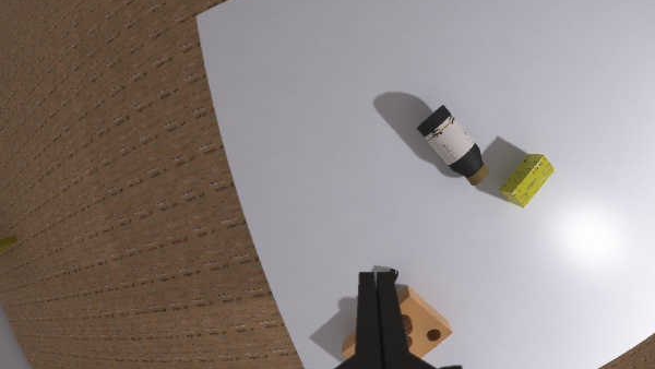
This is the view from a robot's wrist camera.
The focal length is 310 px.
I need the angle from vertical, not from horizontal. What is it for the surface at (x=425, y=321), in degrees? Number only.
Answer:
90
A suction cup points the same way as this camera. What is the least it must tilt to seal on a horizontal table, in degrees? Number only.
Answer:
10
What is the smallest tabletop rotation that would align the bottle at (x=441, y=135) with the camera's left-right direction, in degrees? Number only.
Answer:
47
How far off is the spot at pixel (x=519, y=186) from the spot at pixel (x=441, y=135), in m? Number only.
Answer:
0.12
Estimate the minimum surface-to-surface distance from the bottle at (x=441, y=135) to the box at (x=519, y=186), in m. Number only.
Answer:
0.04
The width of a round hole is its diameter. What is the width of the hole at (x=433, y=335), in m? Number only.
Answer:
0.02
